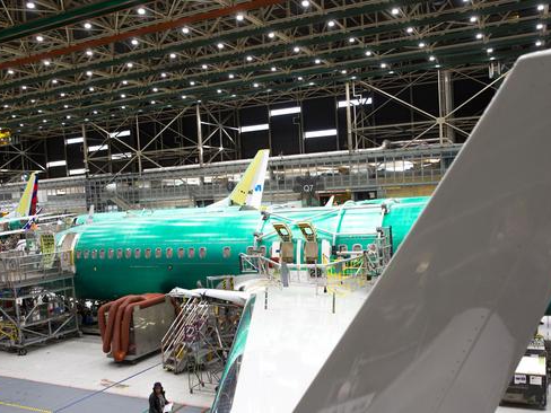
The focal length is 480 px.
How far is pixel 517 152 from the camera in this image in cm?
282

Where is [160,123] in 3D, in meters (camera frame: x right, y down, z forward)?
(-13.15, -9.55, 55.87)

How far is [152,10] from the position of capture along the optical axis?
972 inches

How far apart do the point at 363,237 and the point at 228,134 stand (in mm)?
43211

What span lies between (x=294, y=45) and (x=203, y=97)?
14.6 m

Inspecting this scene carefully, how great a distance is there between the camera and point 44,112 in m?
49.3

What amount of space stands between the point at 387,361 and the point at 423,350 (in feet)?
0.83

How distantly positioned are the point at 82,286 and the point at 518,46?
32199 mm

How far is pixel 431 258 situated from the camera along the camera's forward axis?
303 cm

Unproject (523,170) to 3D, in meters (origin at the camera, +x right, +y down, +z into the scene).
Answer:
(1.50, -0.22, 2.84)

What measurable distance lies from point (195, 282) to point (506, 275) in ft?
51.0

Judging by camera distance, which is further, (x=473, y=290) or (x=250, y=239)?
(x=250, y=239)

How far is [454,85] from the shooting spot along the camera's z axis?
44.5 meters

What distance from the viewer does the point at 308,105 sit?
169 ft

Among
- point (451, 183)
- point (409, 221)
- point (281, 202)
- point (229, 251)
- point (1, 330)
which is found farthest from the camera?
point (281, 202)

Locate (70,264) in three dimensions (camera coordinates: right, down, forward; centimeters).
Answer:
(-882, 251, 2111)

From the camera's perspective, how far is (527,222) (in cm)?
293

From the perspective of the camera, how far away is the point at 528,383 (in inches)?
450

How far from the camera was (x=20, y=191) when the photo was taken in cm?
5984

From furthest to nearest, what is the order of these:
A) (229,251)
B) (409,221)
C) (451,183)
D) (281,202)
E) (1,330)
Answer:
1. (281,202)
2. (1,330)
3. (229,251)
4. (409,221)
5. (451,183)

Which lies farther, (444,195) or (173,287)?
(173,287)

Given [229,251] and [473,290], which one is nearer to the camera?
[473,290]

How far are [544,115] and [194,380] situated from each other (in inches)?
560
